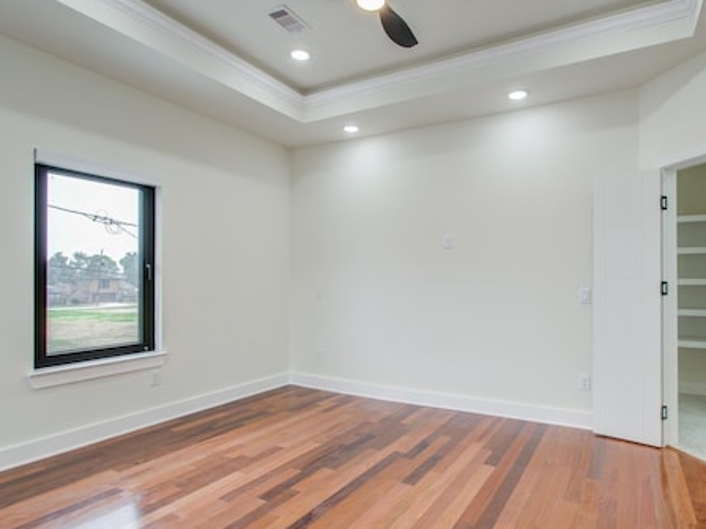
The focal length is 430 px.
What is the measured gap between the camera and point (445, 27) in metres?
3.20

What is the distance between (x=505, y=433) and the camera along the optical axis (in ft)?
11.1

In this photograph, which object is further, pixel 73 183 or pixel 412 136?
pixel 412 136

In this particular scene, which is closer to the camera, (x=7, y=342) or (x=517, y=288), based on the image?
(x=7, y=342)

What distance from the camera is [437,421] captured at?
377 cm

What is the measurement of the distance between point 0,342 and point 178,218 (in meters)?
1.62

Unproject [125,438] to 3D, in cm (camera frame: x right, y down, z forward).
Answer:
(-178, 139, 357)

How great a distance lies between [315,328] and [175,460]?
2268mm

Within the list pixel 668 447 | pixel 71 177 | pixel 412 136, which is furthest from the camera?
pixel 412 136

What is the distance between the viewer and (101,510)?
245cm

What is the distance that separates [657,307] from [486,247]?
1490 mm

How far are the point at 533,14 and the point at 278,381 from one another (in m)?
4.32

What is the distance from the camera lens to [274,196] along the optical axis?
17.0 ft

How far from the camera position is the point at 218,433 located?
361 cm

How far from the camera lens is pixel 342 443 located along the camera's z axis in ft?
10.9

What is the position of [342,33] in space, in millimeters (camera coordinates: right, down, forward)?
(-54, -1726, 3349)

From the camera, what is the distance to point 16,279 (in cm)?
316

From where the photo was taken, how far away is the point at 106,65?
347 cm

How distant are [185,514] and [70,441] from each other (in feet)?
5.02

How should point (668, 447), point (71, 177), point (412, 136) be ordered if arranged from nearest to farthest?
point (668, 447) → point (71, 177) → point (412, 136)

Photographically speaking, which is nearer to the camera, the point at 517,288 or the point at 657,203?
the point at 657,203

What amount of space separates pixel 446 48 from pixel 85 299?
3.48 meters

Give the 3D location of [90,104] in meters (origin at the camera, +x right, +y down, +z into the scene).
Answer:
(-1.97, -1.21, 3.58)
